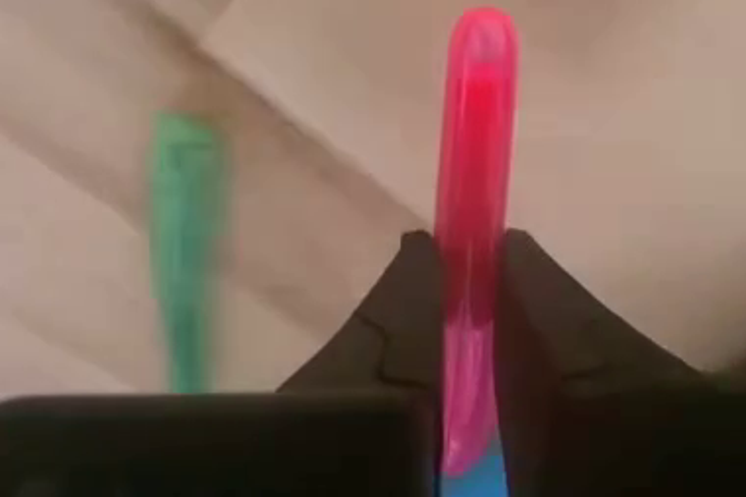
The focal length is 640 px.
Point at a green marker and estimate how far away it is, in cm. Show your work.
Position in the image: (183, 238)
Opposite edges: (150, 253), (214, 253)
Apparent span = 214 - 150 = 64 px
Real span ≈ 1.6 cm
Depth = focal length * real span / apparent span = 640 * 1.6 / 64 = 16.0 cm
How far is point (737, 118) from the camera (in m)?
0.148
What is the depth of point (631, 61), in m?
0.141
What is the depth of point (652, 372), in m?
0.061
